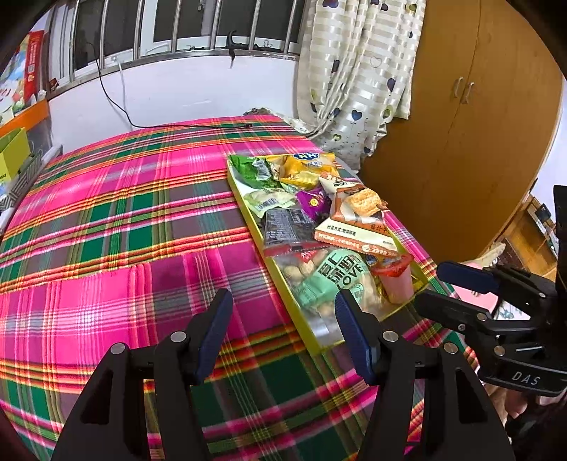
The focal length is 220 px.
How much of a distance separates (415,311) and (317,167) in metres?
0.226

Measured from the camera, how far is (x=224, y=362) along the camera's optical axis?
15.6 centimetres

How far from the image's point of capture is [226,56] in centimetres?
55.5

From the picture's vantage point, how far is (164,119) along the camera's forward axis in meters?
0.636

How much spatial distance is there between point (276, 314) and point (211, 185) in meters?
0.218

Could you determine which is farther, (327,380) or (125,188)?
(125,188)

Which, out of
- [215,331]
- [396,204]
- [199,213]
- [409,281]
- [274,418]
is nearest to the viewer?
[215,331]

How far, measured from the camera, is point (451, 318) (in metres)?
0.093

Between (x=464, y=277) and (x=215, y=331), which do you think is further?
(x=464, y=277)

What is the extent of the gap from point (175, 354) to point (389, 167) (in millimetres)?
1116

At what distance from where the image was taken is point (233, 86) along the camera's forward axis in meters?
0.652

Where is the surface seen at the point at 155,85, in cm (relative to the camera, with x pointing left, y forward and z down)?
(44.5, 52.9, -53.5)

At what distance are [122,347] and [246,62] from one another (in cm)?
87.4

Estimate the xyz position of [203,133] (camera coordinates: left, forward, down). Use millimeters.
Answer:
(189, 458, -252)

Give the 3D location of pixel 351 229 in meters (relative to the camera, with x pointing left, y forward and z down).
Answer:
(-0.064, 0.195, -0.008)

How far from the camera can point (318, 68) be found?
61.7 centimetres

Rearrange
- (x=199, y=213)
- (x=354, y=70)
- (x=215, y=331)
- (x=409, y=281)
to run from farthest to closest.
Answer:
(x=354, y=70), (x=199, y=213), (x=409, y=281), (x=215, y=331)

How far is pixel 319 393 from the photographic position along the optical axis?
0.147 metres

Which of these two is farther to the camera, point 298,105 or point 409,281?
point 298,105

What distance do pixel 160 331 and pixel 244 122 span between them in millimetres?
558

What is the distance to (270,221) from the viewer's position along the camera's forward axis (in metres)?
0.218

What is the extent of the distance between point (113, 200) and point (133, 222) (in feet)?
0.264

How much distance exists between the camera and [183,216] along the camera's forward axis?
26.1cm
